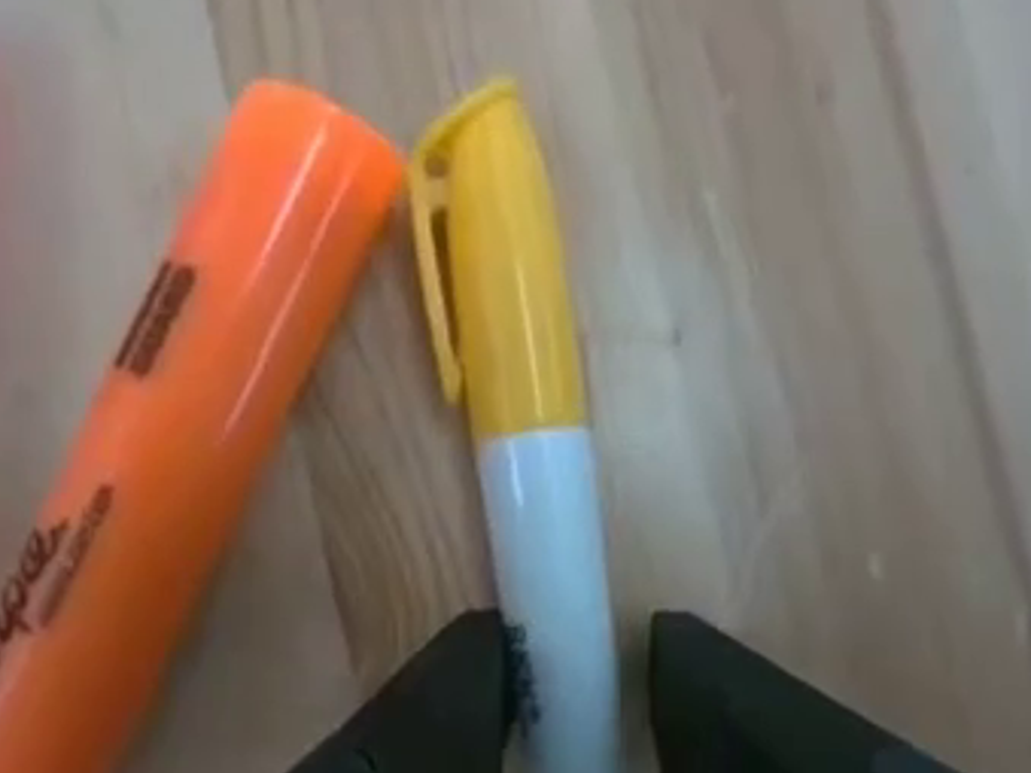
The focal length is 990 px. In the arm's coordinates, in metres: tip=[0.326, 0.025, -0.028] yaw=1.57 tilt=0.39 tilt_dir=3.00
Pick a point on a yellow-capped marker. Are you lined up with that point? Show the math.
Yellow-capped marker: pixel (521, 470)
Spot straight below the gripper: (574, 642)
Error right in the picture: about -0.008 m
Error up in the picture: about 0.018 m
Picture right, in the arm's axes = (cos(yaw), sin(yaw)) = (cos(1.57), sin(1.57)) = (0.001, 1.000)
Picture up, in the arm's axes = (-sin(yaw), cos(yaw)) = (-1.000, 0.001)
Move = error right * picture right + error up * picture up = -0.008 * (0.001, 1.000) + 0.018 * (-1.000, 0.001) = (-0.018, -0.008) m
Target = tip + move = (0.326, 0.025) + (-0.018, -0.008) = (0.308, 0.017) m
Length of the move = sqrt((-0.018)^2 + (-0.008)^2) = 0.01970 m
Lined up (within 0.02 m)? 0.01970 < 0.02, so yes
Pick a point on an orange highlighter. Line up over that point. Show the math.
Orange highlighter: pixel (126, 470)
Spot straight below the gripper: (574, 642)
Error right in the picture: about -0.042 m
Error up in the picture: about 0.018 m
Picture right, in the arm's axes = (cos(yaw), sin(yaw)) = (cos(1.57), sin(1.57)) = (0.001, 1.000)
Picture up, in the arm's axes = (-sin(yaw), cos(yaw)) = (-1.000, 0.001)
Move = error right * picture right + error up * picture up = -0.042 * (0.001, 1.000) + 0.018 * (-1.000, 0.001) = (-0.018, -0.042) m
Target = tip + move = (0.326, 0.025) + (-0.018, -0.042) = (0.308, -0.017) m
Length of the move = sqrt((-0.018)^2 + (-0.042)^2) = 0.046 m
Already lined up (within 0.02 m)? 0.046 >= 0.02, so no
